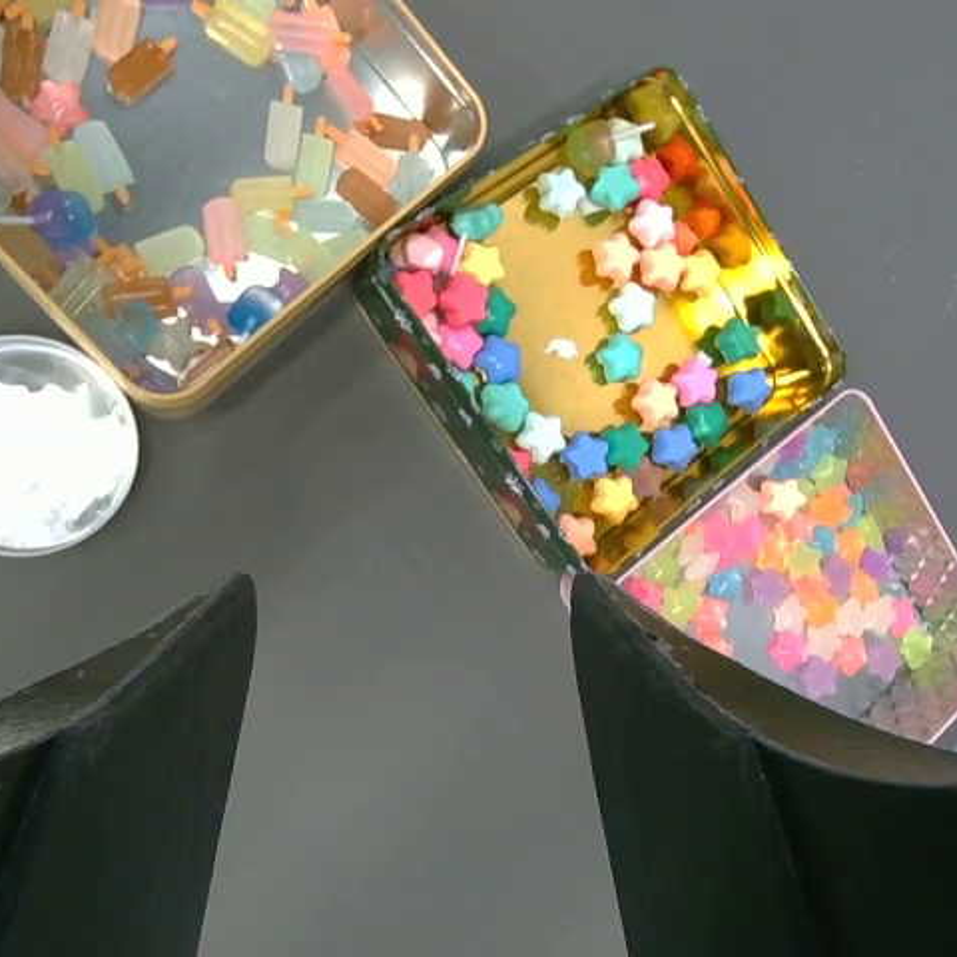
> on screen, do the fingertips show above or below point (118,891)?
Above.
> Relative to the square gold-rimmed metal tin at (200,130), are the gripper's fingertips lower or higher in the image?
Lower.
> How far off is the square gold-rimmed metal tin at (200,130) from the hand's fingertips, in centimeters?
27.1 cm.
